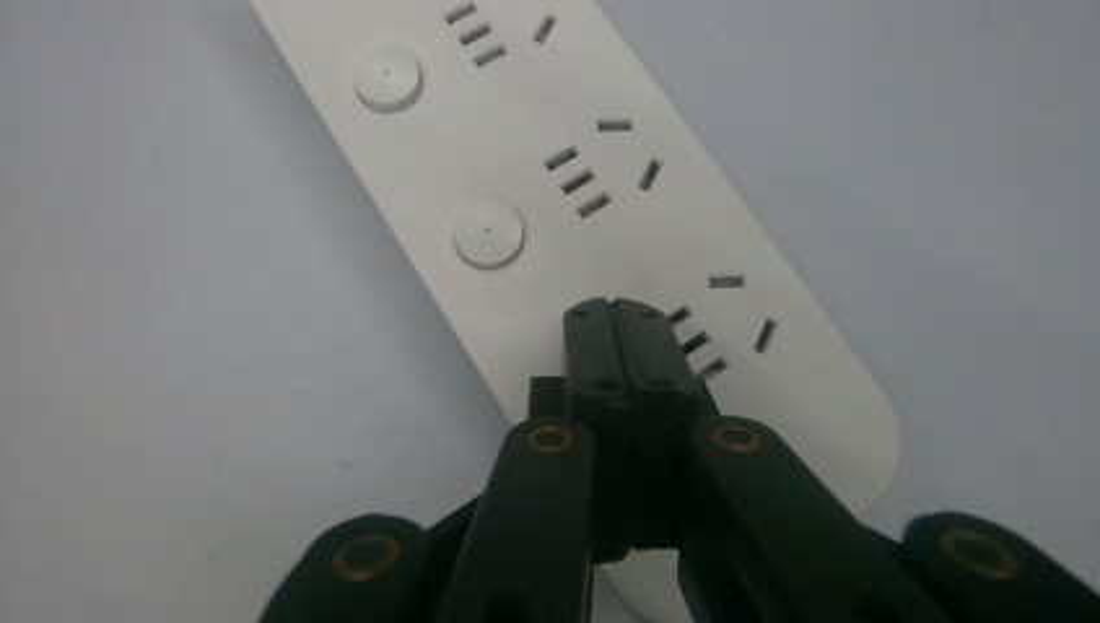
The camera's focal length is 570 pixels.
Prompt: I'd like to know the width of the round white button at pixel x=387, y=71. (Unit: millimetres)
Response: 14 millimetres

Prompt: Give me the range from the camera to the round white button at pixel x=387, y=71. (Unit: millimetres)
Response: 120 millimetres

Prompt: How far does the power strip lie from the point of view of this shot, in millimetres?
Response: 118 millimetres

